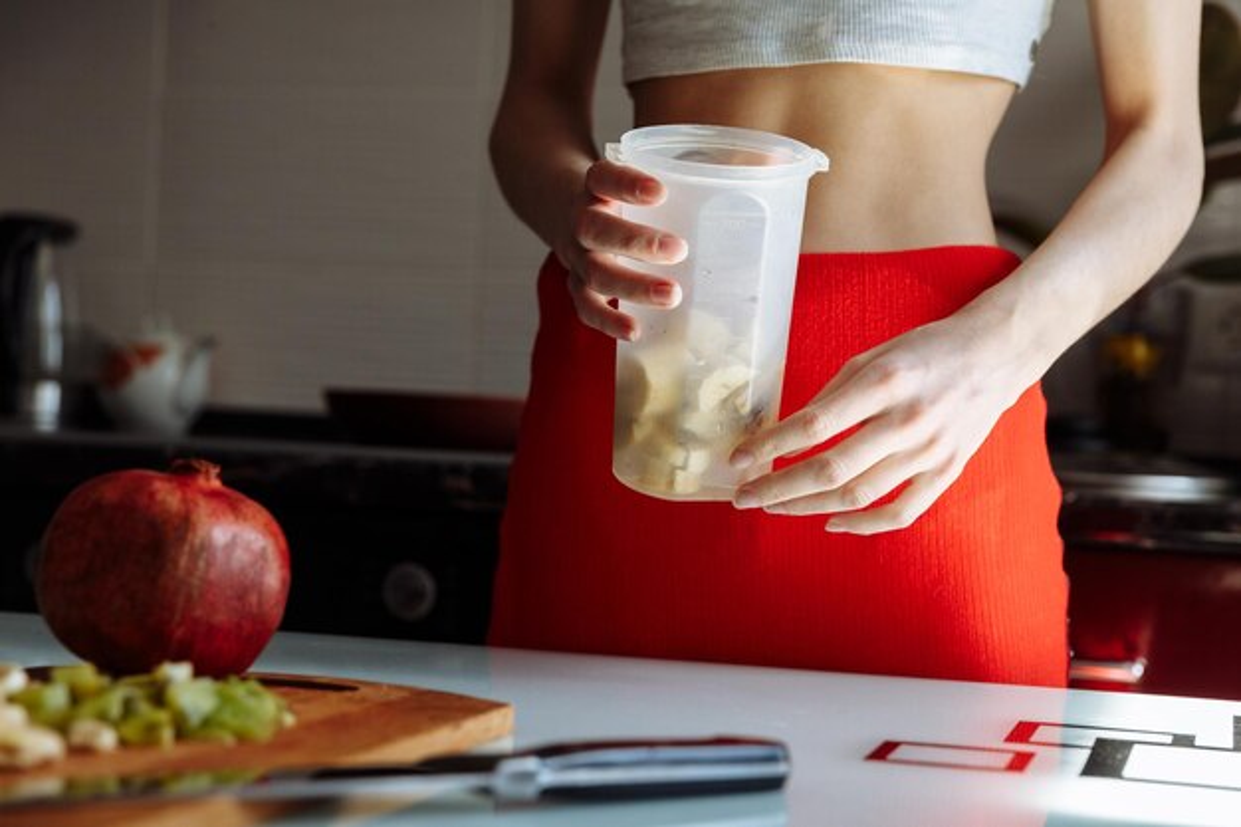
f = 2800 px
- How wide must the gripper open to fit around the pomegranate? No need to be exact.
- 0.1 meters.
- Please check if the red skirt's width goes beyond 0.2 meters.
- Yes.
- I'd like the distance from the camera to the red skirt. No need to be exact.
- 1.5 meters.
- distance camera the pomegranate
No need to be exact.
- 1.2 meters.
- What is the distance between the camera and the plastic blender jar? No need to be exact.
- 1.3 meters.
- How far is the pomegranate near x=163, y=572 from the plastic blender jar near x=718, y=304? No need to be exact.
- 0.3 meters.
